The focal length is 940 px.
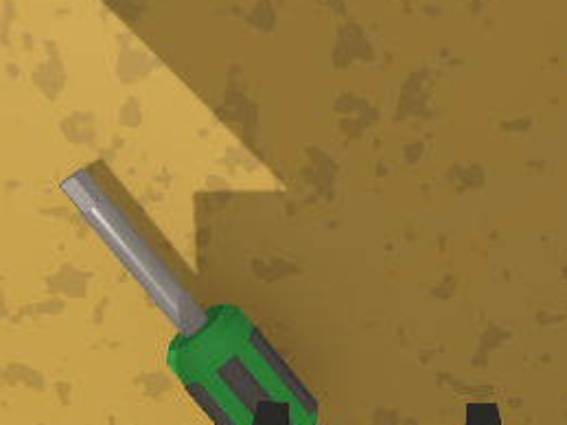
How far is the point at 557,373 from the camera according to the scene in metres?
0.285

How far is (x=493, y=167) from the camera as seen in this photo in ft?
0.873

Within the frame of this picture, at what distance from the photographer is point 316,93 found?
263 millimetres

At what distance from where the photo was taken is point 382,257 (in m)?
0.277

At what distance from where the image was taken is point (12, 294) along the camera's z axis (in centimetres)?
28.8

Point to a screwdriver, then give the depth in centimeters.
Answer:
(206, 340), 26.2 centimeters

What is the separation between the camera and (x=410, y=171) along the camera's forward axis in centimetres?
26.8
